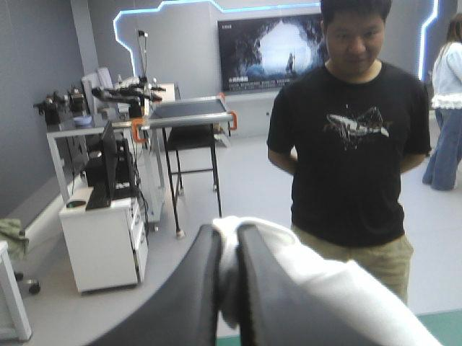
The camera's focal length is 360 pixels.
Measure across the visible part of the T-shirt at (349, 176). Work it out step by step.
Actual span ≈ 45.6 cm
Edge pixels: (345, 82), (353, 246)
Span in pixels = √((353 − 345)² + (246 − 82)²) = 164 px
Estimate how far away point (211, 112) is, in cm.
290.2
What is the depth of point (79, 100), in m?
3.134
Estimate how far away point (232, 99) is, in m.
5.579
